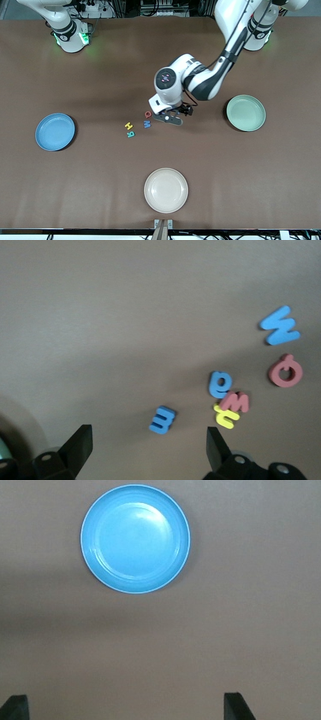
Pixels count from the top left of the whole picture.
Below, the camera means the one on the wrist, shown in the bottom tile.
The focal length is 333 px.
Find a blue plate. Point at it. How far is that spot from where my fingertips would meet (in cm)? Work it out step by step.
Where the fingertips would meet: at (127, 698), depth: about 16.4 cm
Blue plate: at (134, 537), depth: about 61.4 cm
Forward = object depth - fingertip depth = 61.4 - 16.4 = 45.0 cm
Right of the fingertips: about -1.6 cm
Down from the fingertips: about -13.4 cm
Distance = sqrt(forward^2 + right^2 + down^2) = sqrt(45.0^2 + (-1.6)^2 + (-13.4)^2) = 47.0 cm
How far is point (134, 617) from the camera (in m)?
0.647
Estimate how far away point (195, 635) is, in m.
0.650
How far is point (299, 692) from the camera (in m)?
0.666
